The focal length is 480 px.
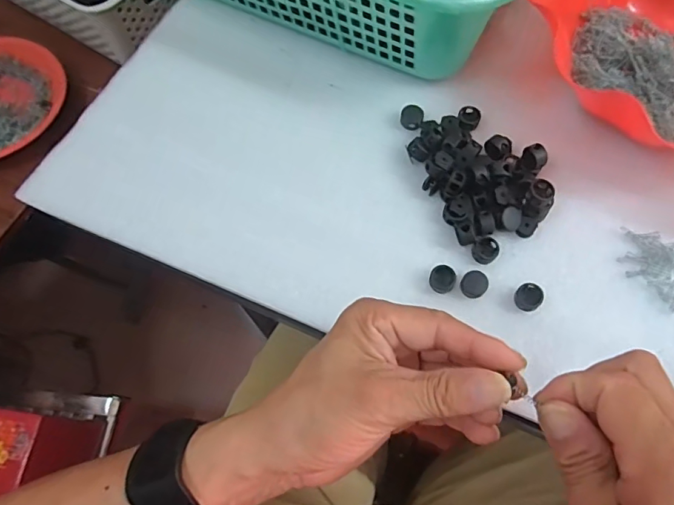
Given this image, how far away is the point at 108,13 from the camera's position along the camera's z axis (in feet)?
1.97

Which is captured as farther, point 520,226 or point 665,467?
point 520,226

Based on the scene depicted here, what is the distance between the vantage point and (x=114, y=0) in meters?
0.59

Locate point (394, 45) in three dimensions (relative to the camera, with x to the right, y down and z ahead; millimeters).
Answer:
(43, -153, 351)

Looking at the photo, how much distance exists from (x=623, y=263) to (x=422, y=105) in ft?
0.60

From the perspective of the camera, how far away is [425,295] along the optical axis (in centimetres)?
31.2

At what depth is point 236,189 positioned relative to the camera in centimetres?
34.9

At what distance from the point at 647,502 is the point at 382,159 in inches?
10.19

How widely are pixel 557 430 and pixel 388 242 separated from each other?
0.17 m

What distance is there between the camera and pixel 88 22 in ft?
2.04

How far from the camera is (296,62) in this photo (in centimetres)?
38.7

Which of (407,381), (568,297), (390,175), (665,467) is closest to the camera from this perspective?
(665,467)

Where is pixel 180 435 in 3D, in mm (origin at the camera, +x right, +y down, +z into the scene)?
(-78, 92, 249)

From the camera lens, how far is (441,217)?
1.081ft

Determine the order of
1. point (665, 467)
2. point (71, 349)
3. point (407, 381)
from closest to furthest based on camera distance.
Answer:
point (665, 467)
point (407, 381)
point (71, 349)

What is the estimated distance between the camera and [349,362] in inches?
9.21

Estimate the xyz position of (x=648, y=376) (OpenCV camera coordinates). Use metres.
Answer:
(0.139, 0.055, 0.201)

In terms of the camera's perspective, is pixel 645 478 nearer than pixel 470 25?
Yes

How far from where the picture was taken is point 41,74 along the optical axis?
0.68m

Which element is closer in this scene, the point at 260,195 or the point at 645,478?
the point at 645,478

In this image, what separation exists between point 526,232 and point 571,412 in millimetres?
146

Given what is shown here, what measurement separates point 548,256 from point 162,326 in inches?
35.81

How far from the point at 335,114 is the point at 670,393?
28.3cm
